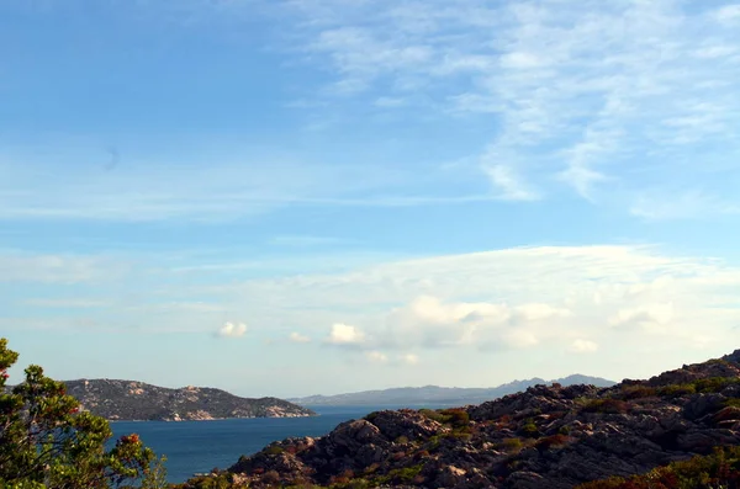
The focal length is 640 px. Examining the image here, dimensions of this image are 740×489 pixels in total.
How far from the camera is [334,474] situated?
234 ft

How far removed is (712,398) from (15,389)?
175 feet

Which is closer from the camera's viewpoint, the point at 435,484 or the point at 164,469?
the point at 164,469

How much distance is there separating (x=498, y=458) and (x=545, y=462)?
17.2 feet

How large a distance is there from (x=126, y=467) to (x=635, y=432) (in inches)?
1666

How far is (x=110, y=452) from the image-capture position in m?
26.7

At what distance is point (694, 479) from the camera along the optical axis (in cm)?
3350

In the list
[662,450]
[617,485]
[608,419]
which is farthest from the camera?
[608,419]

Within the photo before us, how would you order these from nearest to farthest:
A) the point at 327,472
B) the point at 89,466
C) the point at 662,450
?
the point at 89,466 → the point at 662,450 → the point at 327,472

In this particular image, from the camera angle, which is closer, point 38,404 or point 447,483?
point 38,404

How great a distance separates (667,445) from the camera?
51.1 metres

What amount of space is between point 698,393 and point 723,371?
64.3ft

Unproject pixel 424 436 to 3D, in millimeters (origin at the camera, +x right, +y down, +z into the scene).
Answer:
(6473, 22692, 75750)

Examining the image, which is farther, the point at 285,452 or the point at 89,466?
the point at 285,452

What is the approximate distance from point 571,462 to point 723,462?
53.3ft

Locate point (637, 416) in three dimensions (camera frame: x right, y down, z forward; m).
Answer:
(23.79, 15.38, 57.22)

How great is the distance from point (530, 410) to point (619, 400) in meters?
11.3

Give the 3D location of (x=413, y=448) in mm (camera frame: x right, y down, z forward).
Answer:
(4742, 22174, 69562)

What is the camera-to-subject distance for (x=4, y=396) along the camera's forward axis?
85.9 feet

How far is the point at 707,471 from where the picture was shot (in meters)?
34.9

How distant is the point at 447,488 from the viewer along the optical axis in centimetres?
5244

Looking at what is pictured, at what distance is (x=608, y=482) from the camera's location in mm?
34719

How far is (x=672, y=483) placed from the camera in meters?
33.7
